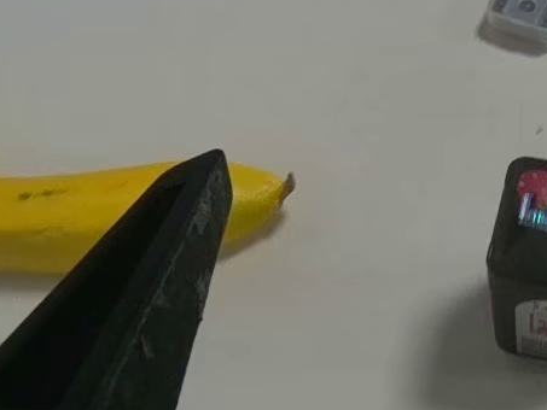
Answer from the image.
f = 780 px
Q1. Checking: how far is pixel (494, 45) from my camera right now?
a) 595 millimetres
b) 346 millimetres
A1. b)

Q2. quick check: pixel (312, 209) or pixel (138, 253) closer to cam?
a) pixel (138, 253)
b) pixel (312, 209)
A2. a)

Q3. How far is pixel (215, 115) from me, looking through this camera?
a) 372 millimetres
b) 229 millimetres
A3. a)

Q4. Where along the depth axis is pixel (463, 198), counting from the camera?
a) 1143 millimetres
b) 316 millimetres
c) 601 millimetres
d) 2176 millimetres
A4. b)

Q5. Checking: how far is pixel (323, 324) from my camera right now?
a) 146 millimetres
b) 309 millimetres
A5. b)

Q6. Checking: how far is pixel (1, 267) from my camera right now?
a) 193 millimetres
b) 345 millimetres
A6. b)

